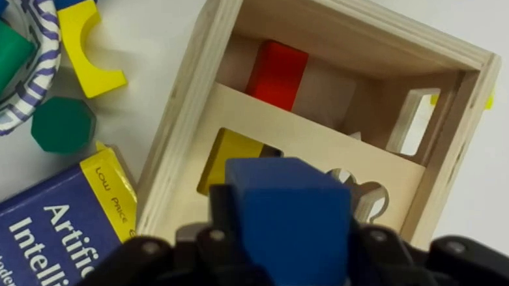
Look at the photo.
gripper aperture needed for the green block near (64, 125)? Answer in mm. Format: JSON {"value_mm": 40}
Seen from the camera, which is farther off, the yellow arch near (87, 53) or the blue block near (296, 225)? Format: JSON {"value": "yellow arch"}
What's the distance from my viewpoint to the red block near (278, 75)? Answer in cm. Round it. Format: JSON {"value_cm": 31}
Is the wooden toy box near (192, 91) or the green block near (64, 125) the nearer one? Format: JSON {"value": "wooden toy box"}
